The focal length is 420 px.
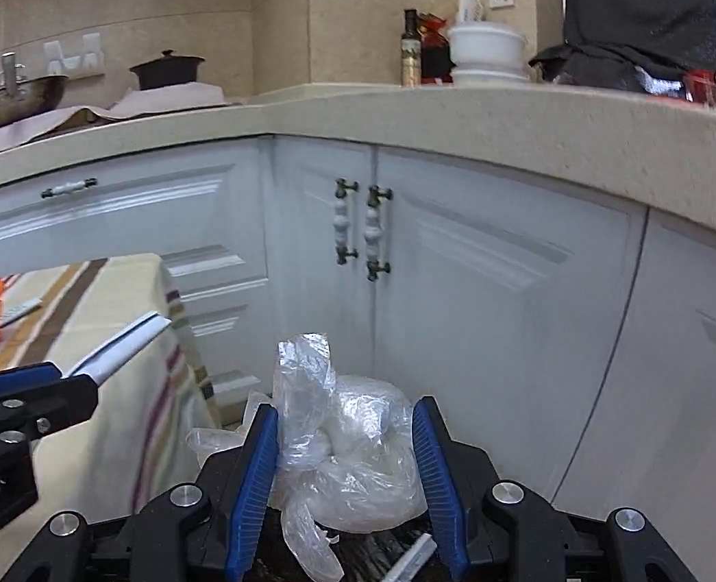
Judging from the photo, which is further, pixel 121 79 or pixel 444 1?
pixel 121 79

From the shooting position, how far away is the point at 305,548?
0.357 ft

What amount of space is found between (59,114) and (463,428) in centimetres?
91.0

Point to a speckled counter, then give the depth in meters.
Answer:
[545, 118], 0.238 meters

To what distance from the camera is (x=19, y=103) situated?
2.129ft

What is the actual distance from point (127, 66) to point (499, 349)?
1.301 m

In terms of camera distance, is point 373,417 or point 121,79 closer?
point 373,417

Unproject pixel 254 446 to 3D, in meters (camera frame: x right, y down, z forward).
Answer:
(-0.025, 0.038, 0.096)

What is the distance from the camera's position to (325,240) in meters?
0.670

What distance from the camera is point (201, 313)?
876 millimetres

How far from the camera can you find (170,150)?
0.717 metres

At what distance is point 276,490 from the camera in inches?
4.58

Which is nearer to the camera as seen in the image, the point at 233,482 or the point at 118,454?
the point at 233,482

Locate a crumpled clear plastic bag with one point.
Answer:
(353, 454)

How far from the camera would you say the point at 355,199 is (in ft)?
1.793

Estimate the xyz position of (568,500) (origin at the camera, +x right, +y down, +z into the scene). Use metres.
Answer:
(0.190, 0.184, 0.309)

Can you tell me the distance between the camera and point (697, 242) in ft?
0.615

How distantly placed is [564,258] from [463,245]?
116 millimetres

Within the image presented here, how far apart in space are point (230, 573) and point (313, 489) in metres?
0.057
